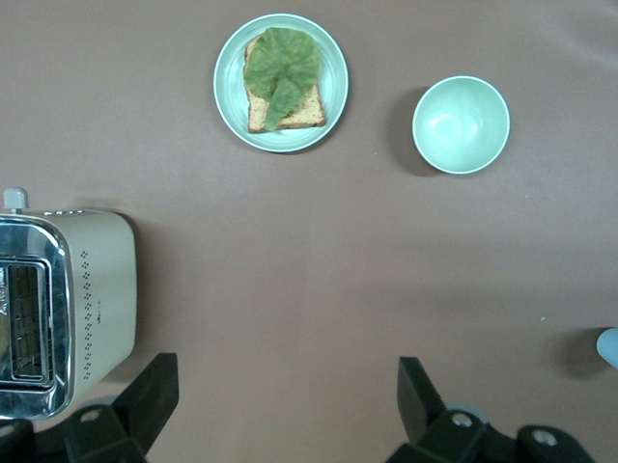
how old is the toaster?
Can't tell the toaster's age from a photo.
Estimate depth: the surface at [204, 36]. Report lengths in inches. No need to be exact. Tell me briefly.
22 in or so.
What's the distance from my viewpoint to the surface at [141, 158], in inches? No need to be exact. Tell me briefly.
23 in from the camera.
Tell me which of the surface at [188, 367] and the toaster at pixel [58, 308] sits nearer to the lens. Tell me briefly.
Pretty sure it's the toaster at pixel [58, 308].
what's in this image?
A top-down view of a table with a toaster, a plate holding bread topped with a green leaf, an empty bowl, and black gripper fingers at the bottom edge.
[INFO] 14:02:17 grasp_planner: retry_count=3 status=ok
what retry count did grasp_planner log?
3 retries
